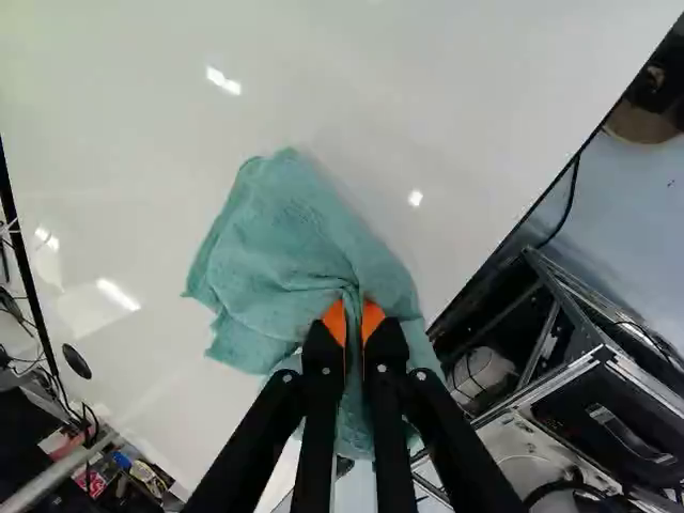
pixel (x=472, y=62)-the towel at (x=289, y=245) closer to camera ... pixel (x=472, y=62)
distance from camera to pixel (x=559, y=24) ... 11.8 cm
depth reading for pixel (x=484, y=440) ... 48.3 cm
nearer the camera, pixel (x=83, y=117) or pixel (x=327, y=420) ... pixel (x=327, y=420)
